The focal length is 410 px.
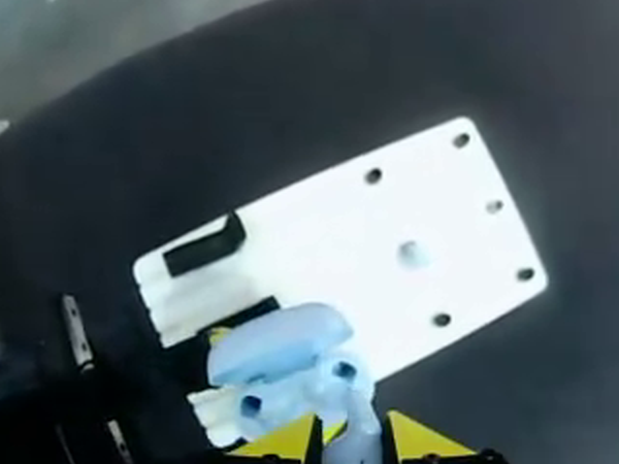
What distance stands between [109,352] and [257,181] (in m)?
0.181

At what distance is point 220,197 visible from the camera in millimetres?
313

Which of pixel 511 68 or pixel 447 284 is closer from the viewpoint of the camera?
pixel 447 284

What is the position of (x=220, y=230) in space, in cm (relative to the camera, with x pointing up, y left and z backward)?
(0.2, 6.8, -30.7)

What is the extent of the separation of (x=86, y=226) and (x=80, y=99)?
0.125 m

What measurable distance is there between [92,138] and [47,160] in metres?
0.052

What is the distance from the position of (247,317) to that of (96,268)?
139mm

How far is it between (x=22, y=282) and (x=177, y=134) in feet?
0.638

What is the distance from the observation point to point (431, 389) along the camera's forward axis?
11.20 inches

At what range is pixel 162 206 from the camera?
1.027 ft

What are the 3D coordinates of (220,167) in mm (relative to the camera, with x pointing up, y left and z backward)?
(51, 71, -317)

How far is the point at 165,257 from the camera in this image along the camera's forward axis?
278mm

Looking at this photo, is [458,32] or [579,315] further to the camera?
[458,32]

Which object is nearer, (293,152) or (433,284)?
(433,284)

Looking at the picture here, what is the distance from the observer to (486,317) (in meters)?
0.287

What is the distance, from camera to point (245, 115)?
1.066ft

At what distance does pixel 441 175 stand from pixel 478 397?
0.177 metres

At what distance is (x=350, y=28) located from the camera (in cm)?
33.9

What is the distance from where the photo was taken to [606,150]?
313 millimetres

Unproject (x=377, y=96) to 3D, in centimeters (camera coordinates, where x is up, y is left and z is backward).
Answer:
(11.4, -5.3, -32.6)

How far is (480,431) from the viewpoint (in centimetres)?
27.7
